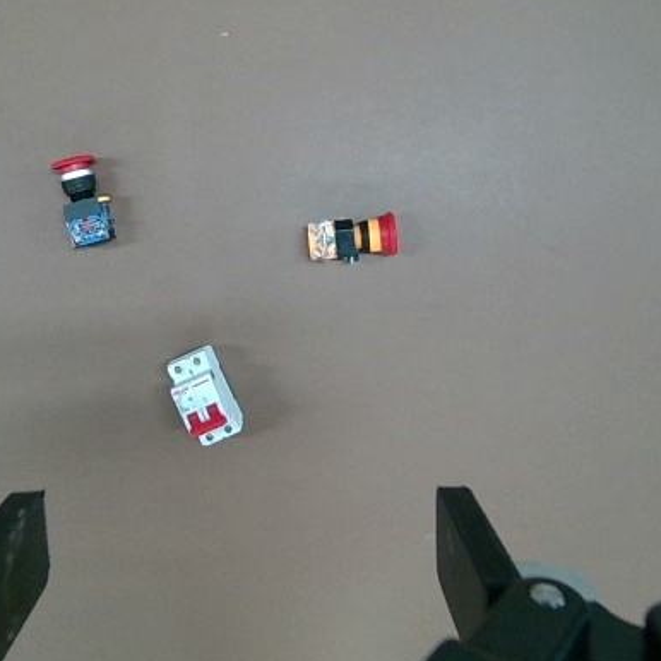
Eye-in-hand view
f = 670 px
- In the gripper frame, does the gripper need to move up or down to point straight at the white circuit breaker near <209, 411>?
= down
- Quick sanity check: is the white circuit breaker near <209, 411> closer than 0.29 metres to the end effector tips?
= no
